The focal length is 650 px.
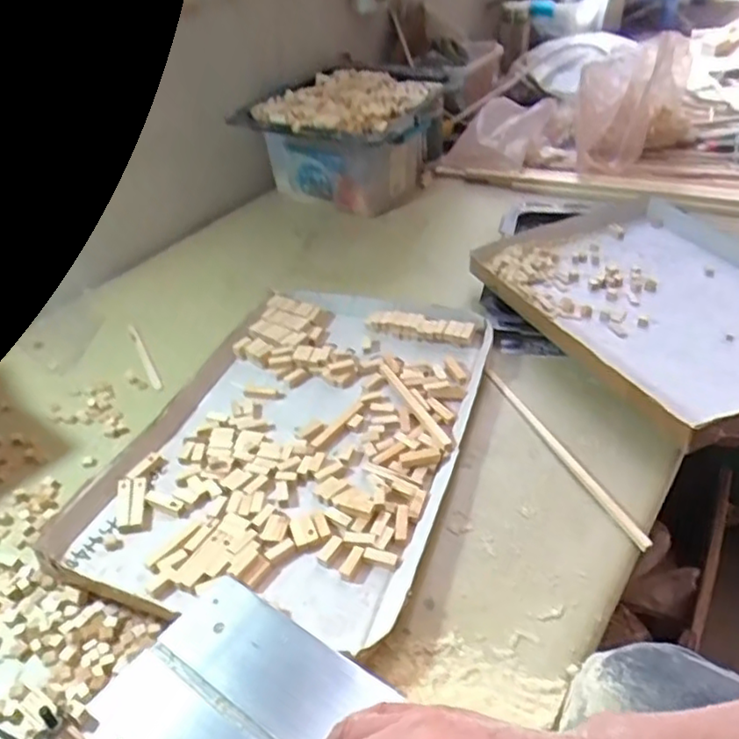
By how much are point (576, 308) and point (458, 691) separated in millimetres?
480

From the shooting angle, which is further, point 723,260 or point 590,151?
point 590,151

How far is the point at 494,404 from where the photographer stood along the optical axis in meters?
0.712

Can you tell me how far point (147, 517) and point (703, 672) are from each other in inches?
18.17

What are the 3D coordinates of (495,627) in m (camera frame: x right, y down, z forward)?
(0.099, 0.203, 0.510)

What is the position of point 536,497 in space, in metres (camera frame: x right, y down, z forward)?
(0.157, 0.120, 0.608)

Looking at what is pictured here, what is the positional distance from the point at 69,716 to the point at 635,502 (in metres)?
0.478

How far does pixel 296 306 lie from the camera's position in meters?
0.848

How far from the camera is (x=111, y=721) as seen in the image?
0.385m

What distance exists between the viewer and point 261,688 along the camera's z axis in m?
0.393

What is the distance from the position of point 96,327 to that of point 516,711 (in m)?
0.695

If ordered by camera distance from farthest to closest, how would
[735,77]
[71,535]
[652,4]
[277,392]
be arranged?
[652,4]
[735,77]
[277,392]
[71,535]

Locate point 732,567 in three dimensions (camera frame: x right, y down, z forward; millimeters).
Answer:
(761, 415, 1360)

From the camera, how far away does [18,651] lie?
1.717 feet

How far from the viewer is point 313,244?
1.023 metres

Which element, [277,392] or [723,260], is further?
[723,260]

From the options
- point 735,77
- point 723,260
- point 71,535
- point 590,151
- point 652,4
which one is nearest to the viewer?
point 71,535

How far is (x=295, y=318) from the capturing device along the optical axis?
2.718ft

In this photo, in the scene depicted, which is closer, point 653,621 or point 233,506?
point 233,506

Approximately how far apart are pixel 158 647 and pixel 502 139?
3.393ft

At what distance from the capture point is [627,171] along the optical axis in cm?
109.6

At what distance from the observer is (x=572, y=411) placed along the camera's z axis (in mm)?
686

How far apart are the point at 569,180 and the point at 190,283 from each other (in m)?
0.642
